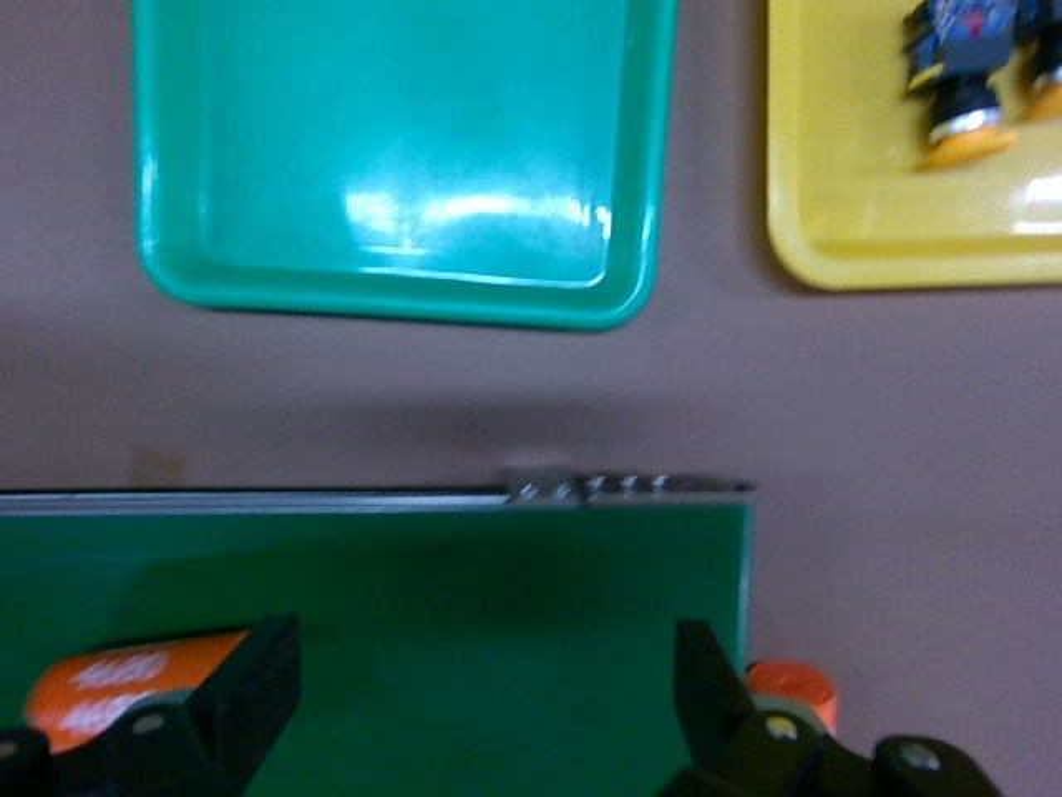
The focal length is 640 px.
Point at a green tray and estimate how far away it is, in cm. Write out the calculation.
Pixel: (400, 158)
Edge pixels: (136, 165), (662, 165)
Size in pixels = 662 - 136 = 526 px
True size: about 25.2 cm
Depth = focal length * true size / size in pixels = 640 * 25.2 / 526 = 30.7 cm
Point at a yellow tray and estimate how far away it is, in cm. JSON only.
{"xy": [860, 223], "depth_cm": 33.9}
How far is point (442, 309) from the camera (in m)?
0.31
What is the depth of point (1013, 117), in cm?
33.6
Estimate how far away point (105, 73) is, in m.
0.32
